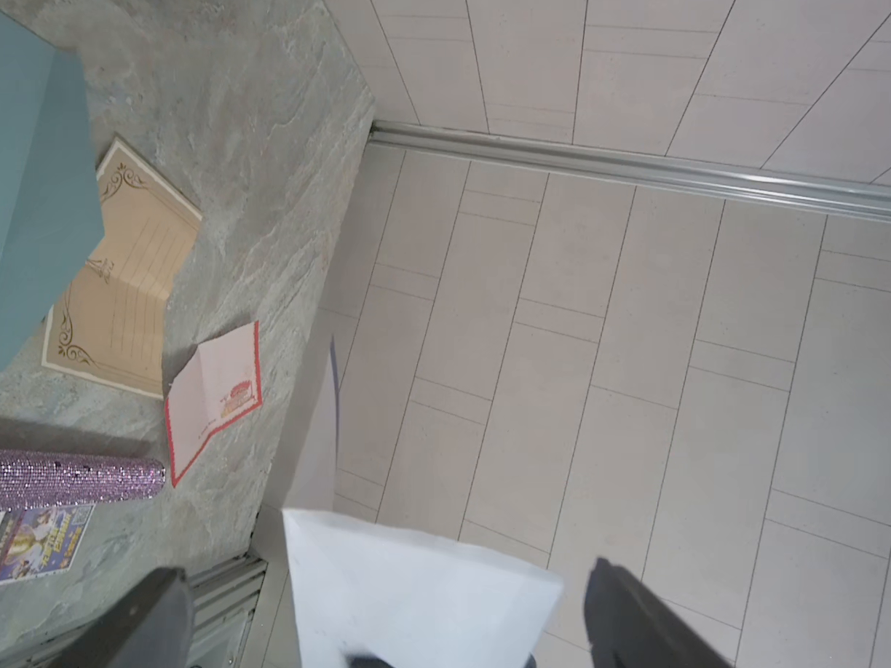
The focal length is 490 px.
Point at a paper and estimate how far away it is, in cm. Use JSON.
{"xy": [103, 343], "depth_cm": 40.7}
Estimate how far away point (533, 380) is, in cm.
72.7
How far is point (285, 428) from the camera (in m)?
0.82
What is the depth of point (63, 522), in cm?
41.8
